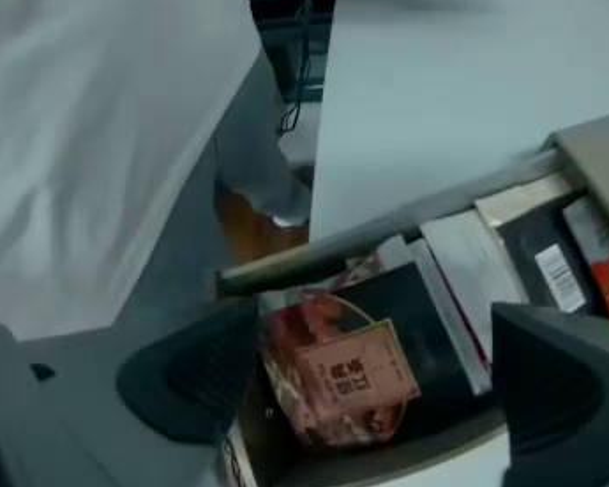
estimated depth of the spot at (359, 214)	18.8 centimetres
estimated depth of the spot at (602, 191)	8.1 centimetres
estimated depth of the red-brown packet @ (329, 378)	12.6 centimetres
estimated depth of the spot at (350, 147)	21.2 centimetres
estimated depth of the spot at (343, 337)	12.8 centimetres
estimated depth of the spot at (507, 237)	11.5 centimetres
